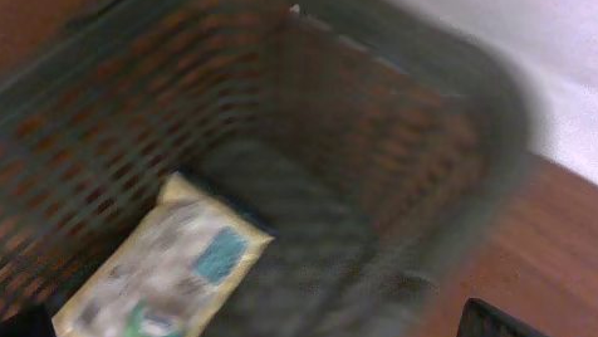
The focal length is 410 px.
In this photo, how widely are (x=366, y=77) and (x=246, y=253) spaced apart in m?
0.22

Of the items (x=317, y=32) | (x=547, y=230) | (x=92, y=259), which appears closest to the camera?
(x=317, y=32)

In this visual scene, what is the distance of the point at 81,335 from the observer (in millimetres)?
379

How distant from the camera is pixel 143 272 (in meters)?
0.41

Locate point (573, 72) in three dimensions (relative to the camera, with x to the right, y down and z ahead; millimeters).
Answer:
(296, -104, 471)

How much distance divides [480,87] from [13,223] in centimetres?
37.1

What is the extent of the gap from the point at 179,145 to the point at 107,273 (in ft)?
0.51

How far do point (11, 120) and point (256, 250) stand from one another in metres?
0.26

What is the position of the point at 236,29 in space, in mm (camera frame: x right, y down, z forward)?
(-56, -124, 365)

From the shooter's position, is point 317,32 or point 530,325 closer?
point 317,32

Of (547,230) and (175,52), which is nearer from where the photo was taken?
(175,52)

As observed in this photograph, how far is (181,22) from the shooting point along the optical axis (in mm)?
334

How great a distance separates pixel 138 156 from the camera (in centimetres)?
39.7

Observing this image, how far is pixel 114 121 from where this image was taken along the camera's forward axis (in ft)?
1.13

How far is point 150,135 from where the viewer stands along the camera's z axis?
39.1cm

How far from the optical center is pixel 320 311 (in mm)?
430

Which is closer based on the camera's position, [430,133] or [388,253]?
[430,133]

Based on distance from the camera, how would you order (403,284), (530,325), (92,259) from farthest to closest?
(530,325) > (92,259) > (403,284)

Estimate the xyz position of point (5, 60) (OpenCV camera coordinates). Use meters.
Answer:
(-0.262, -0.097, 0.342)

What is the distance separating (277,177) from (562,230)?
0.35 m

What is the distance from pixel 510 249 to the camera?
1.671 ft

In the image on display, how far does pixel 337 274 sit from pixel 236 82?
0.23 metres

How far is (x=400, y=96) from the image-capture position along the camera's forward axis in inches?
12.49
